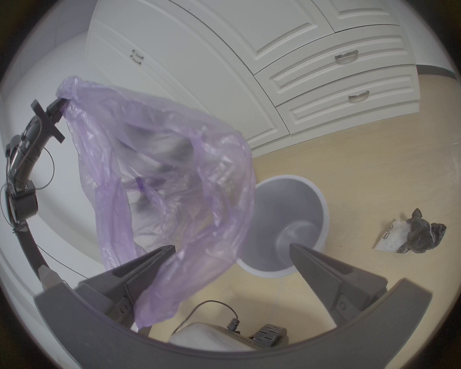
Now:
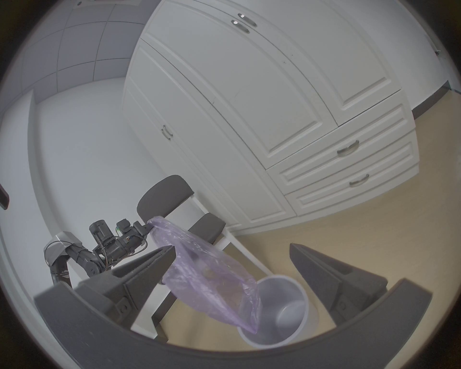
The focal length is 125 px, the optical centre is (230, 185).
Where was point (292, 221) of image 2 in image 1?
[284, 142]
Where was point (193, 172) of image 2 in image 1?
[169, 95]
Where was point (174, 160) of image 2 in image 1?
[146, 86]
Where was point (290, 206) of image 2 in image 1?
[282, 122]
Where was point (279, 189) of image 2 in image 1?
[270, 99]
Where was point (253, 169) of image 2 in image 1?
[238, 75]
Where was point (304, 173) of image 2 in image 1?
[298, 78]
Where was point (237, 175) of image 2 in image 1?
[220, 86]
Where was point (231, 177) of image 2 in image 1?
[213, 90]
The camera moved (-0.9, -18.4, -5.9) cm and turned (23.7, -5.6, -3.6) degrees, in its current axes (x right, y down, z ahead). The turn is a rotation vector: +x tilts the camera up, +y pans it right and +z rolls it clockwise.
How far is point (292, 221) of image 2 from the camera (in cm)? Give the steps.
In image 1: (284, 142)
Lens distortion: too large to triangulate
Depth by eye ≈ 76.4 cm
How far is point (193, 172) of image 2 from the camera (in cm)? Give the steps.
In image 1: (169, 95)
Lens distortion: too large to triangulate
Depth by eye ≈ 90.6 cm
